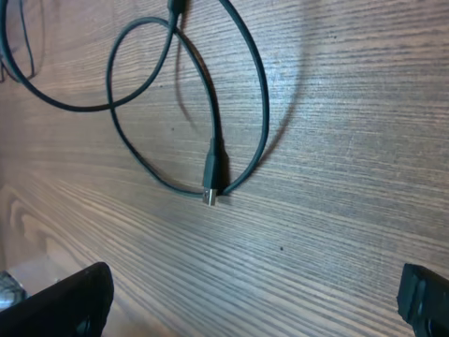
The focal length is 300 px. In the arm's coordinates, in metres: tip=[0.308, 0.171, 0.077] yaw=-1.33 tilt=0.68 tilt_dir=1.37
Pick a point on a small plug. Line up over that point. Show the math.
Small plug: at (212, 179)
Where the gripper would land: (358, 211)
Error right in the picture ≈ -0.104 m
Error up in the picture ≈ 0.006 m
Picture right, in the arm's axes = (cos(yaw), sin(yaw)) = (cos(-1.33), sin(-1.33)) = (0.238, -0.971)
Picture up, in the arm's axes = (-sin(yaw), cos(yaw)) = (0.971, 0.238)
Move = error right × picture right + error up × picture up = -0.104 × (0.238, -0.971) + 0.006 × (0.971, 0.238) = (-0.019, 0.102) m
Target = tip + move = (0.308, 0.171) + (-0.019, 0.102) = (0.289, 0.273) m
Length of the move = √((-0.019)² + 0.102²) = 0.104 m
Lined up already (within 0.02 m)? 0.104 ≥ 0.02, so no
